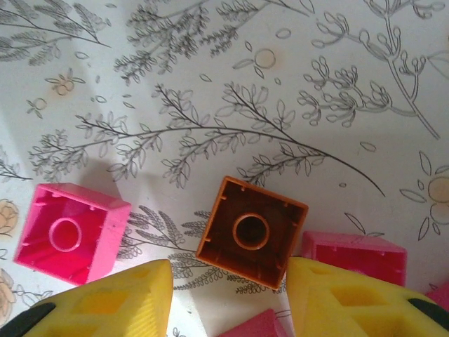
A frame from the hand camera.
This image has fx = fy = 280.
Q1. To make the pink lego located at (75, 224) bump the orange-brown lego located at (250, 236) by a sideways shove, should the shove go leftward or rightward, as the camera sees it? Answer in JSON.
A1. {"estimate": "rightward"}

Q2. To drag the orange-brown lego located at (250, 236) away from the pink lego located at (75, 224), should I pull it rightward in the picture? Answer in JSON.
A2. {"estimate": "yes"}

